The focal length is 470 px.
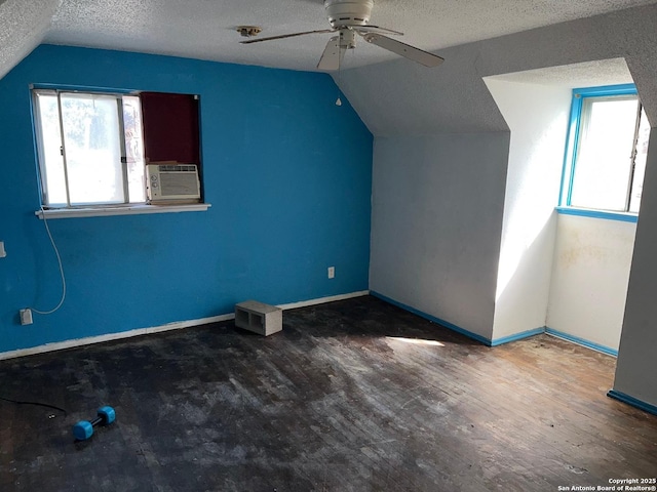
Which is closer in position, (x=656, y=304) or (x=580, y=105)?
(x=656, y=304)

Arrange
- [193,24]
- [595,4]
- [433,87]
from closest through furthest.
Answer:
[595,4] → [193,24] → [433,87]

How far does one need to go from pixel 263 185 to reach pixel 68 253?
1.59 m

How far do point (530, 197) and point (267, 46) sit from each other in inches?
87.2

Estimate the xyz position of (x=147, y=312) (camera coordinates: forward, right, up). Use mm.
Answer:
(3766, -1444, -528)

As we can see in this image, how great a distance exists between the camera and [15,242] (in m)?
3.23

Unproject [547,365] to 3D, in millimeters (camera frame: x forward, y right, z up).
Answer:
(3352, 1555, -848)

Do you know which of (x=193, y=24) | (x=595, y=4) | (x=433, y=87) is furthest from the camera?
(x=433, y=87)

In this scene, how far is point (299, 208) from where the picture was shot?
433 cm

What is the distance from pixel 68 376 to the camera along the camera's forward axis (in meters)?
3.07

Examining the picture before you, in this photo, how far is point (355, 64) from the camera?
12.3 ft

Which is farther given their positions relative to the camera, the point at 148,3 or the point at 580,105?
the point at 580,105

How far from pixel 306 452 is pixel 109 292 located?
6.86 ft

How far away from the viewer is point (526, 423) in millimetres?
2633

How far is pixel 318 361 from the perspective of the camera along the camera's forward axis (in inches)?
133

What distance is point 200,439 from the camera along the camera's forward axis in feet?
8.07

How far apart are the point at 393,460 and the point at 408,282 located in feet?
7.48

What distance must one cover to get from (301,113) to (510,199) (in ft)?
6.29

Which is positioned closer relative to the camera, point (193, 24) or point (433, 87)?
point (193, 24)

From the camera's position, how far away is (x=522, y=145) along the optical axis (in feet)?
11.3

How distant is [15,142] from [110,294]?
1221 mm

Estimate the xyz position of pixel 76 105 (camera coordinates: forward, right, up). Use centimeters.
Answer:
(338, -180, 101)

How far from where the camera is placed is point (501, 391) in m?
3.00
